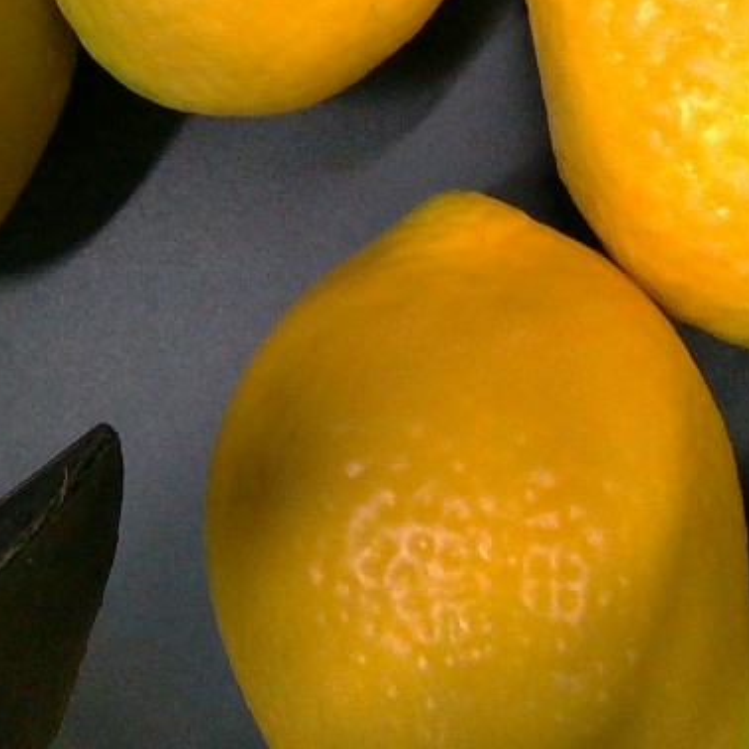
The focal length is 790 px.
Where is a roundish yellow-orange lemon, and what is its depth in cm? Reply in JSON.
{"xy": [478, 490], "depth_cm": 7.1}
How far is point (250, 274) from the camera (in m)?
0.14
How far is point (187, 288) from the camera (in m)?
0.14
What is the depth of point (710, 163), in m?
0.08
